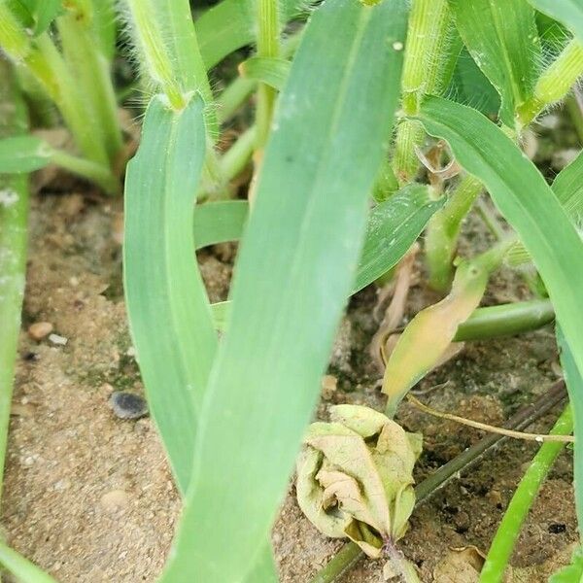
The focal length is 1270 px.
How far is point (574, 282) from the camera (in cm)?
20.6
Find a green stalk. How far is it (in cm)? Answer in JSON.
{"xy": [92, 81], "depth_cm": 29.3}
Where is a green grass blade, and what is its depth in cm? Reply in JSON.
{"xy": [167, 277], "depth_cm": 21.2}
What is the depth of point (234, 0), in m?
0.280
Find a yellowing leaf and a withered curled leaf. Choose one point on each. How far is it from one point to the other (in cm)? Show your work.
Yellowing leaf: pixel (433, 332), depth ≈ 24.9 cm
Withered curled leaf: pixel (359, 477), depth ≈ 23.3 cm
Offset in the image plane ≈ 3.0 cm
Depth offset = 24.9 - 23.3 = 1.6 cm
Distance = sqrt(offset in the image plane^2 + depth offset^2) = sqrt(3.0^2 + 1.6^2) = 3.4 cm
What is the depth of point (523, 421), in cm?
26.1
